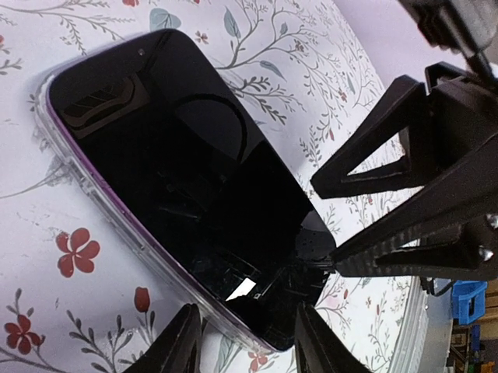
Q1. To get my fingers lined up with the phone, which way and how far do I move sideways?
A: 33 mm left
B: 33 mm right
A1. A

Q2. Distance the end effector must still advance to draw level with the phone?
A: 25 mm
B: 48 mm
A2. A

